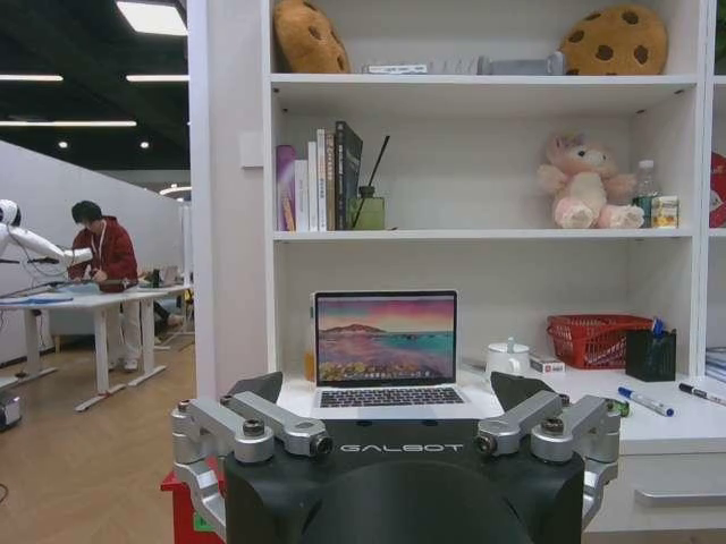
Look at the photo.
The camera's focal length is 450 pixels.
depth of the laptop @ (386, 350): 0.9 meters
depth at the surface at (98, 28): 5.2 meters
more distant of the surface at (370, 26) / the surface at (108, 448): the surface at (108, 448)
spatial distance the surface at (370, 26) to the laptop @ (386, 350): 0.9 meters
